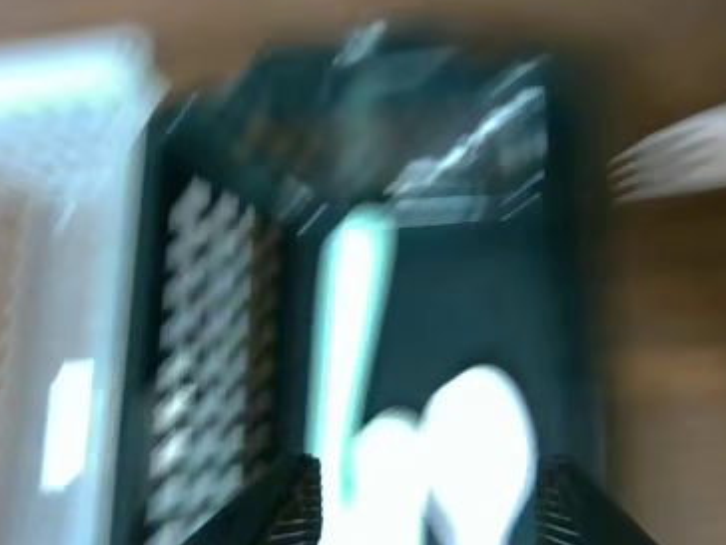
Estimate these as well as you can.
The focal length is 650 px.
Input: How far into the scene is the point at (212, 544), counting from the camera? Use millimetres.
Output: 73 millimetres.
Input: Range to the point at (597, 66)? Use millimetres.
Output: 244 millimetres.
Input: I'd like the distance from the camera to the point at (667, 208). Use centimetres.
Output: 22.5 centimetres.
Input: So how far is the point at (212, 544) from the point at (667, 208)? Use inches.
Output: 8.1 inches.
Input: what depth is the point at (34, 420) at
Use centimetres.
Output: 28.5 centimetres.
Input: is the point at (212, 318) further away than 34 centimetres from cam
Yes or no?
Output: No.
